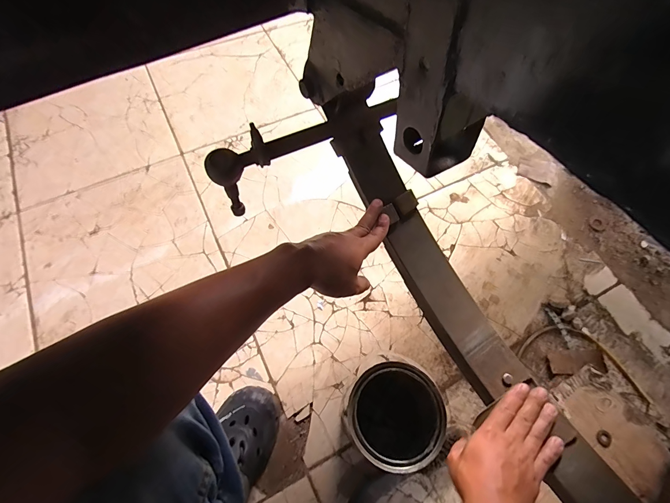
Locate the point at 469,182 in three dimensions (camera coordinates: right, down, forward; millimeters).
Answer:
(358, -182, 865)

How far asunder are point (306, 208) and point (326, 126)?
0.401 metres

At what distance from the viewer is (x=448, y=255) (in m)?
0.778

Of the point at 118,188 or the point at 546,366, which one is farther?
the point at 118,188

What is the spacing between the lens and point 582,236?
80.2 centimetres

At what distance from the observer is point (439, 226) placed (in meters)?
0.813

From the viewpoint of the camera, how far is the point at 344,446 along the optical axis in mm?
604

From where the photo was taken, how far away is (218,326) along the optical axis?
24.5cm

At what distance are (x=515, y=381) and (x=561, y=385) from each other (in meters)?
0.334

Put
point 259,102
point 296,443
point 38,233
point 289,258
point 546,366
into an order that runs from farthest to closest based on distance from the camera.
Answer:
point 259,102 → point 38,233 → point 546,366 → point 296,443 → point 289,258

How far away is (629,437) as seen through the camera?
0.616 m

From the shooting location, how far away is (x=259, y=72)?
1.025 m

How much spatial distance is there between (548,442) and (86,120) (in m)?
1.360

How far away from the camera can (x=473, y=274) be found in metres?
0.759

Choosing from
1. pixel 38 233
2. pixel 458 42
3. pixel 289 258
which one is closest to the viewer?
pixel 458 42

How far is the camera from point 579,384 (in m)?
0.650

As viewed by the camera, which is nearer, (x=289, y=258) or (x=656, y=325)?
(x=289, y=258)

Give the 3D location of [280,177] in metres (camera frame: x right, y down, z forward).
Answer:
(-0.145, -0.197, 0.869)

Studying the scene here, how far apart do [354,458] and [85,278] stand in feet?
2.166

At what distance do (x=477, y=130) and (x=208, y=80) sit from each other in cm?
97.8

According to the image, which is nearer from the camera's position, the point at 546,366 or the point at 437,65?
the point at 437,65

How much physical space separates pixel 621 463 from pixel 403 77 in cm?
78.8

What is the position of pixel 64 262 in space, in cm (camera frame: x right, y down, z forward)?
(-60.7, 2.5, 73.0)
